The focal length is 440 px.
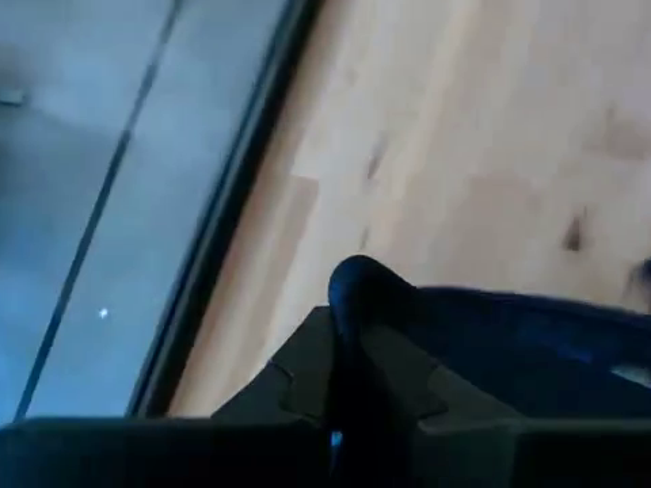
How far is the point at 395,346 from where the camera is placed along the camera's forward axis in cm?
8.1

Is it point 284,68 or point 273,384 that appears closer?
point 273,384

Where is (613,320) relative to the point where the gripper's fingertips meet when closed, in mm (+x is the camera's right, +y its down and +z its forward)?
(123, 14, 90)

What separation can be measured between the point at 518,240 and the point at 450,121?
0.274ft

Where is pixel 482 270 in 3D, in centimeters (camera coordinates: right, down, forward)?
(8.2, 1.4, 23.6)

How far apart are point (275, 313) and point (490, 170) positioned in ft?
0.518

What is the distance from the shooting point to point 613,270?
0.684 feet

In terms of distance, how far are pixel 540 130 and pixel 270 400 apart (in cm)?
23.3

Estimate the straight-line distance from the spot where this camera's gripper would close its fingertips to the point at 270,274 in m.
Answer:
0.198

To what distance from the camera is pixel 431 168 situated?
265mm

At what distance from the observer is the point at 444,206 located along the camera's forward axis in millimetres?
256

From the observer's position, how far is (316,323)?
9.2 cm

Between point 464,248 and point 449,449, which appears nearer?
point 449,449

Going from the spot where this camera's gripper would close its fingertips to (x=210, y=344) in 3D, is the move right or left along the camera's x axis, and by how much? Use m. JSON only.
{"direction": "left", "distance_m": 0.087}

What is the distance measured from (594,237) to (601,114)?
2.55 inches

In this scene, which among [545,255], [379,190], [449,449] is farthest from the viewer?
[379,190]

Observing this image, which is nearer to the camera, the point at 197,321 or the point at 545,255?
the point at 545,255

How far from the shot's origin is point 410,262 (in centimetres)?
25.7

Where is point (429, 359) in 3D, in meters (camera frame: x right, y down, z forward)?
(0.018, 0.020, 0.076)

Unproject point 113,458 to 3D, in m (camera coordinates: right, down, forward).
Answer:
(-0.017, 0.017, 0.033)

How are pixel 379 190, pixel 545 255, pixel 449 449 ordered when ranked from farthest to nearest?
pixel 379 190, pixel 545 255, pixel 449 449

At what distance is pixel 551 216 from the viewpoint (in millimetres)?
227

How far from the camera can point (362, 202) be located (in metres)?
0.282

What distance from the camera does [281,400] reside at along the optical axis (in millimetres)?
60

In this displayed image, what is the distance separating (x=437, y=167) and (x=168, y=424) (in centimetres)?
25.1

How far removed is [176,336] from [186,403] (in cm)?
4.8

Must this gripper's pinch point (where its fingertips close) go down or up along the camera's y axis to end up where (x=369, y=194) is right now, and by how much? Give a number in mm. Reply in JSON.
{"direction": "up", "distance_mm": 51}
